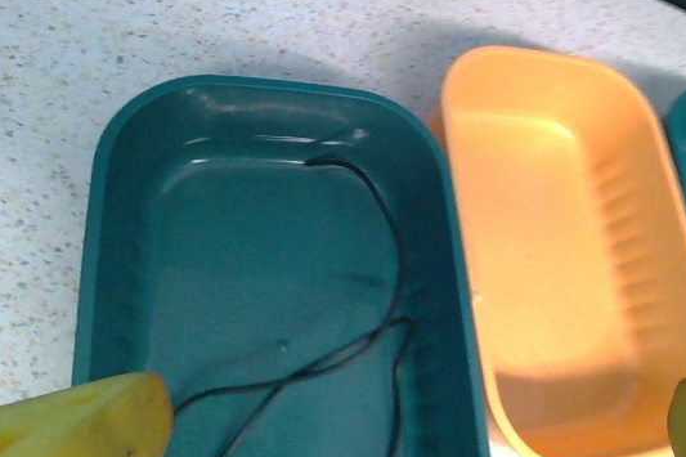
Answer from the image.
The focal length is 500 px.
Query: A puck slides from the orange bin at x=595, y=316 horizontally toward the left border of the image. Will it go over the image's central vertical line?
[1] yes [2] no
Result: [1]
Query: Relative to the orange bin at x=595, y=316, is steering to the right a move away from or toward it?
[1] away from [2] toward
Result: [2]
